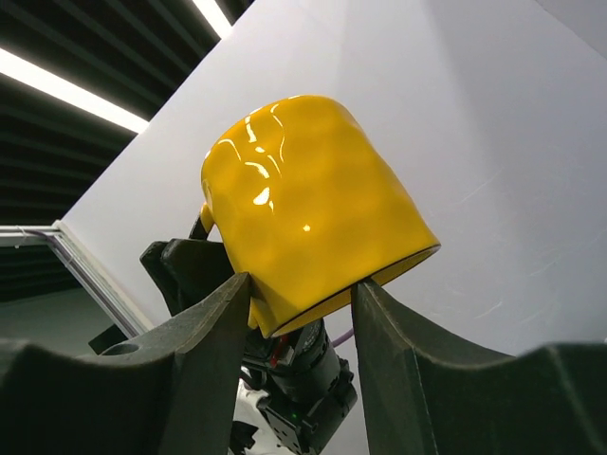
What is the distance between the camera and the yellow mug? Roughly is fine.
~14 cm
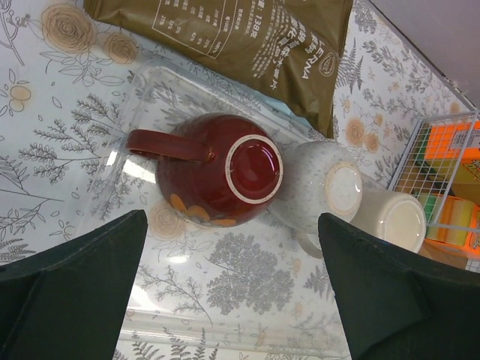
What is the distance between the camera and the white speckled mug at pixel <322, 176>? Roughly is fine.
~27 cm
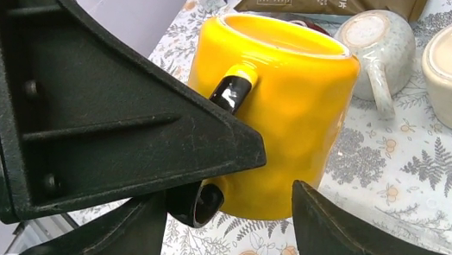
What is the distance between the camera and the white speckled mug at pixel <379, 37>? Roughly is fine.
~36 cm
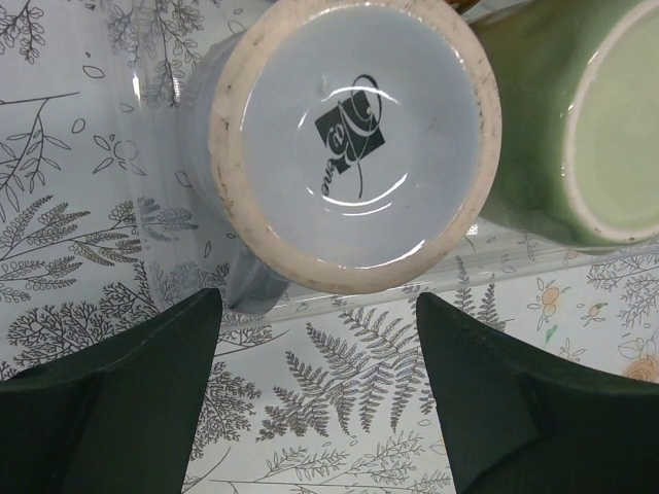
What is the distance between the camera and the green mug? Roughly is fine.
~10 cm
